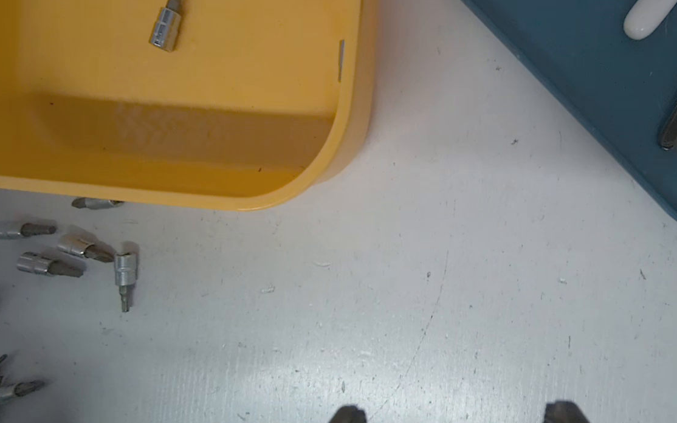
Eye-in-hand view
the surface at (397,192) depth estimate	9.2 inches.
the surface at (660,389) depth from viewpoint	7.8 inches.
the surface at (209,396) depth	10.8 inches.
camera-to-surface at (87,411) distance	11.7 inches.
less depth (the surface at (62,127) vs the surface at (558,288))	The surface at (558,288).
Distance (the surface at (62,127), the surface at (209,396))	7.1 inches.
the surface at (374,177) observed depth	9.3 inches.
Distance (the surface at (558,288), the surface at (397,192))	4.0 inches.
